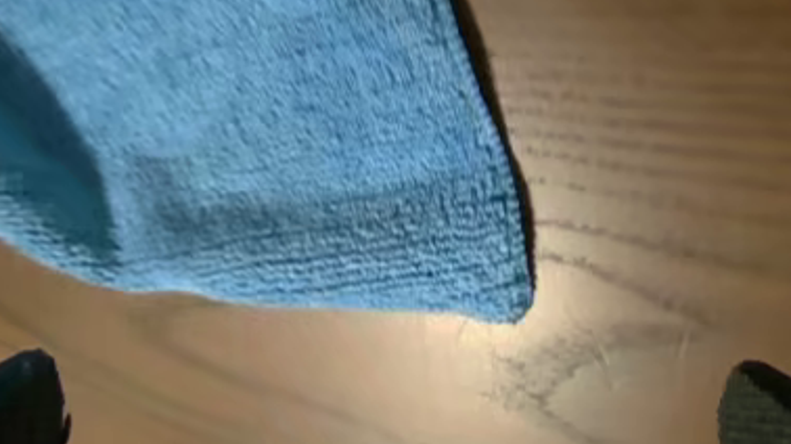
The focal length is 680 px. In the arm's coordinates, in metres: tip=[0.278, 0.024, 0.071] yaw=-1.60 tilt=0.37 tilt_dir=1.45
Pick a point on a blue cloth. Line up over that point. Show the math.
Blue cloth: at (95, 51)
Spot straight below the gripper: (509, 183)
Gap right in the picture ≈ -0.130 m
Gap up in the picture ≈ 0.020 m
Picture right, in the arm's axes = (cos(yaw), sin(yaw)) = (cos(-1.60), sin(-1.60)) = (-0.029, -1.000)
Picture up, in the arm's axes = (-sin(yaw), cos(yaw)) = (1.000, -0.029)
Move = gap right · picture right + gap up · picture up = -0.130 · (-0.029, -1.000) + 0.020 · (1.000, -0.029) = (0.024, 0.129) m
Target = tip + move = (0.278, 0.024) + (0.024, 0.129) = (0.302, 0.153) m
Distance to move = √(0.024² + 0.129²) = 0.131 m
Lined up already (within 0.02 m)? 0.131 ≥ 0.02, so no
